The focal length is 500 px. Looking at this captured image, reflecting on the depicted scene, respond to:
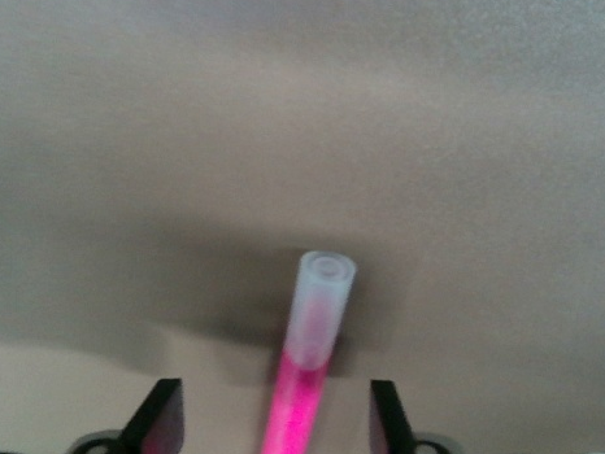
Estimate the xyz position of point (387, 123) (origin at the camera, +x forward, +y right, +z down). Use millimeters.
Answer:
(123, 21, -25)

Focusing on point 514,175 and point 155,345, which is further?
point 155,345

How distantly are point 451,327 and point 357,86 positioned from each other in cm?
8.4

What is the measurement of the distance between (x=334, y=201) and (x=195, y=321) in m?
0.063

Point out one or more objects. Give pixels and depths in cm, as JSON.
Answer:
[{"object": "pink marker", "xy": [301, 401], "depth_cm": 16.8}]

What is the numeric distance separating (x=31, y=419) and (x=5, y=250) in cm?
8.3

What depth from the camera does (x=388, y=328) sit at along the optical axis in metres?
0.161

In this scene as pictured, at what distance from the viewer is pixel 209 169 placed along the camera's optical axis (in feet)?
0.430

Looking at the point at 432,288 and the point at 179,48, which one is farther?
the point at 432,288

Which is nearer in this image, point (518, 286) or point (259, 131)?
point (259, 131)

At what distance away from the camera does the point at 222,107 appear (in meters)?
0.122

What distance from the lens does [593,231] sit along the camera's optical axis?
0.451ft

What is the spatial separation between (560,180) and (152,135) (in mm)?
105

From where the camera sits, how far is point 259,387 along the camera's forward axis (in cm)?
17.9

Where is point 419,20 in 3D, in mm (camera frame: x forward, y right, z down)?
(109, 25, -45)

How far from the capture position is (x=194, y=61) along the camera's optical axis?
0.116 m

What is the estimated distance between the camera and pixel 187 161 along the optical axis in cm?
13.0

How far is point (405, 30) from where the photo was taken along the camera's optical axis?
0.362 ft
